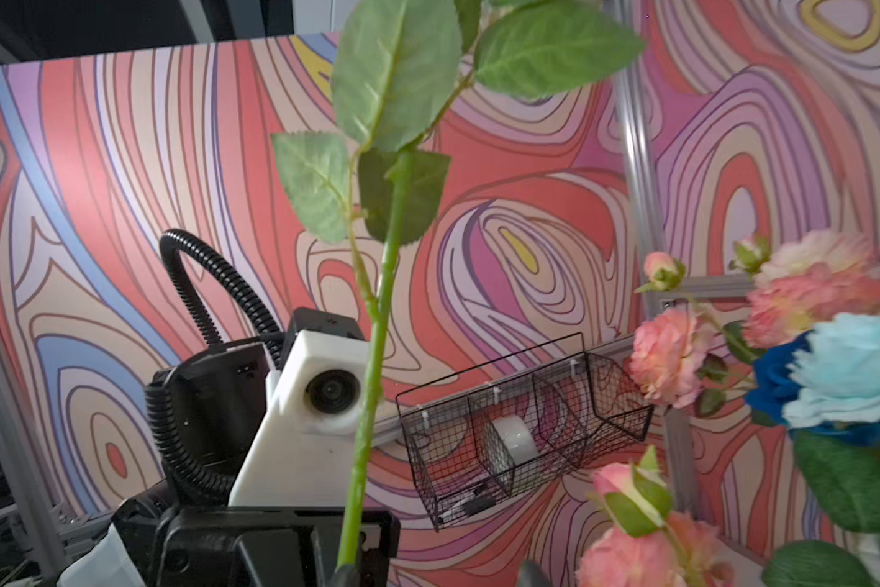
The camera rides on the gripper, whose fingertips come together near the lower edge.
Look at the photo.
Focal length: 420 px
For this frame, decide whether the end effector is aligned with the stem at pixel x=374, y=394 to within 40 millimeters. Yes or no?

Yes.

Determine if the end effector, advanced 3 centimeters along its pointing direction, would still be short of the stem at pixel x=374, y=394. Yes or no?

Yes.

